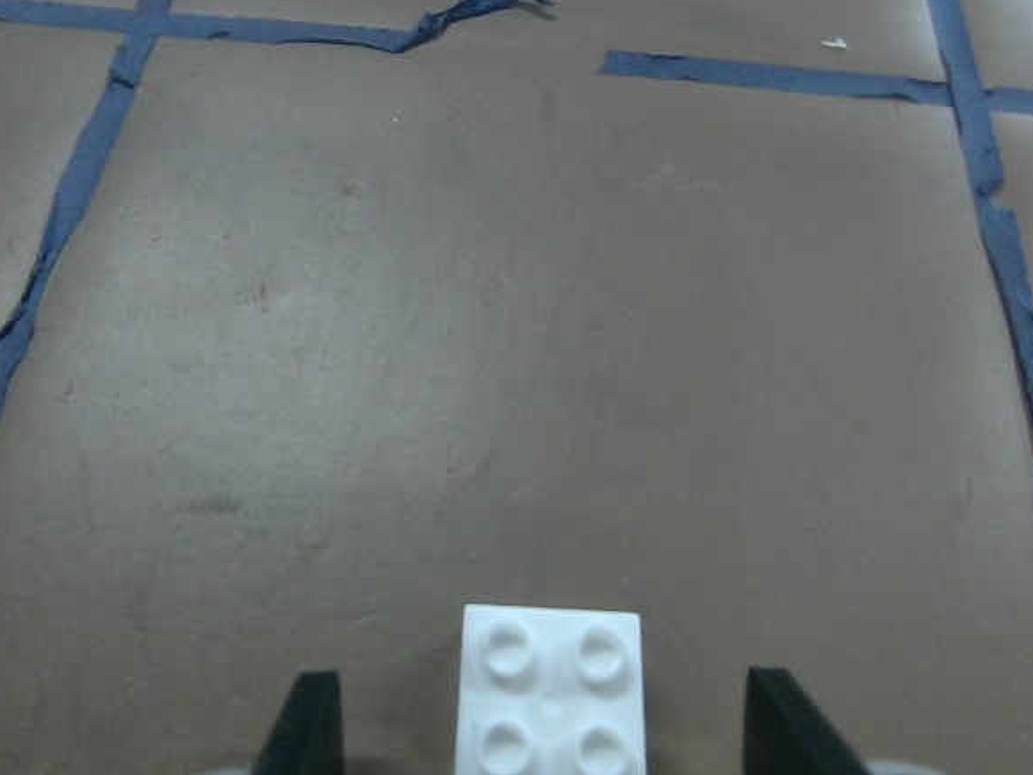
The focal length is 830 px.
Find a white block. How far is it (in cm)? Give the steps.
Location: (553, 718)
Edges: (459, 702), (641, 711)
Size in the image = √((641 - 459)² + (711 - 702)²) = 182 px
Real size ≈ 3.1 cm
Distance = focal length · real size / size in the image = 830 · 3.1 / 182 = 14.1 cm
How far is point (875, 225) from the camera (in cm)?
21.4
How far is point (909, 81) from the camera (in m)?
0.238
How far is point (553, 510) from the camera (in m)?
0.178
